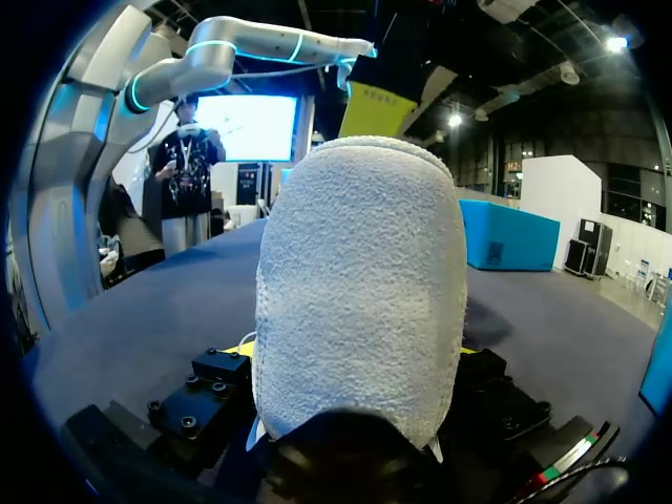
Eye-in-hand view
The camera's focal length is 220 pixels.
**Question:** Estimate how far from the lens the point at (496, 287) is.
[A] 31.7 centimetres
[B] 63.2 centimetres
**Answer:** [A]

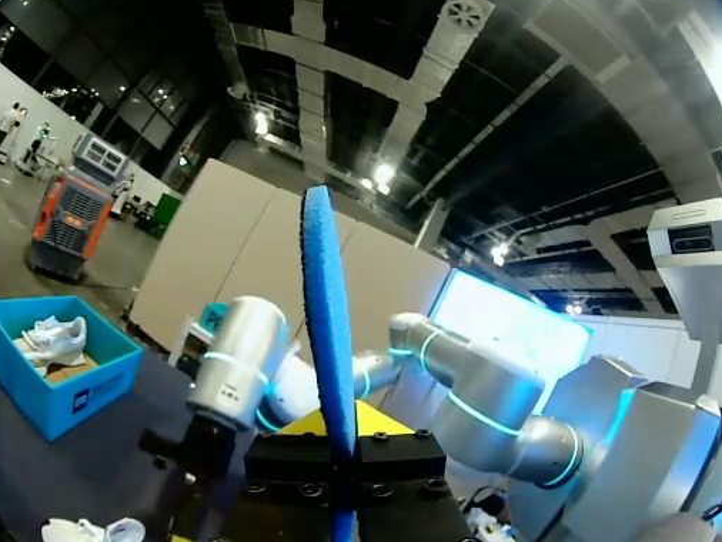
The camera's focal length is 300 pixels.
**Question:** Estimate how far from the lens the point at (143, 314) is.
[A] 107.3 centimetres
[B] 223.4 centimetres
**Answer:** [B]

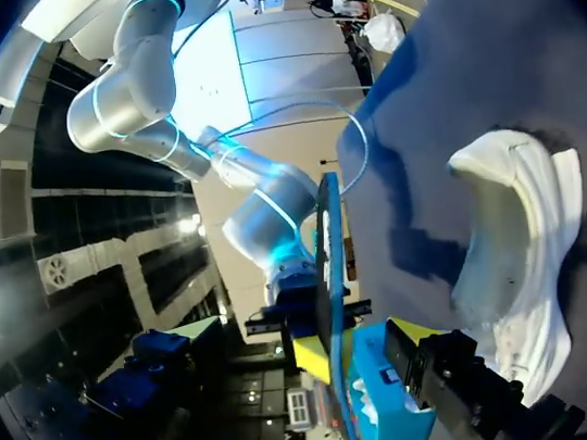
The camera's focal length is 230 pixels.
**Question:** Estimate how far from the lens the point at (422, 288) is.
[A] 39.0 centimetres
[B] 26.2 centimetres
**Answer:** [A]

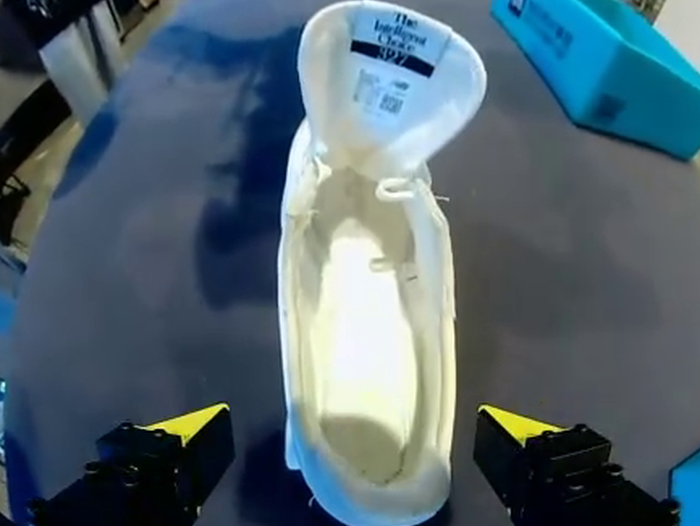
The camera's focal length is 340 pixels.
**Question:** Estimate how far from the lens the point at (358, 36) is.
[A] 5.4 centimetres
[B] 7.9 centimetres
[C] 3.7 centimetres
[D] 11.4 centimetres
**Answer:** [D]

